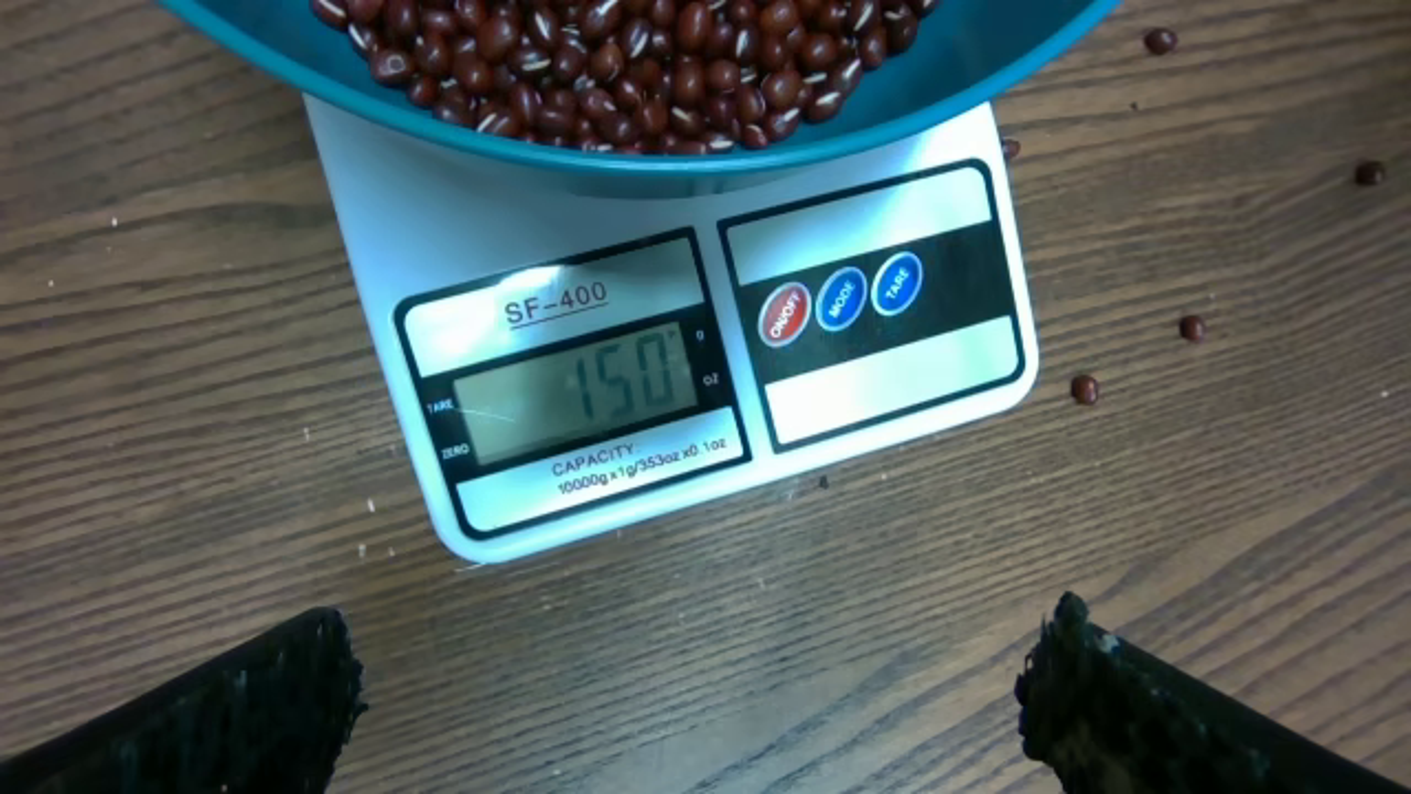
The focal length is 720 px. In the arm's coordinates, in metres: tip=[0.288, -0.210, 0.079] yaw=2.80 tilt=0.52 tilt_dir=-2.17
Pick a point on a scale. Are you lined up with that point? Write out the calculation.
Scale: at (649, 353)
Where the gripper would land: (655, 546)
Offset right in the picture ≈ -0.003 m
Offset up in the picture ≈ 0.048 m
Picture right, in the arm's axes = (cos(yaw), sin(yaw)) = (cos(2.80), sin(2.80)) = (-0.942, 0.335)
Picture up, in the arm's axes = (-sin(yaw), cos(yaw)) = (-0.335, -0.942)
Move = offset right * picture right + offset up * picture up = -0.003 * (-0.942, 0.335) + 0.048 * (-0.335, -0.942) = (-0.013, -0.046) m
Target = tip + move = (0.288, -0.210) + (-0.013, -0.046) = (0.275, -0.256) m
Distance to move = sqrt((-0.013)^2 + (-0.046)^2) = 0.048 m
Lined up (within 0.02 m)? 0.048 >= 0.02, so no
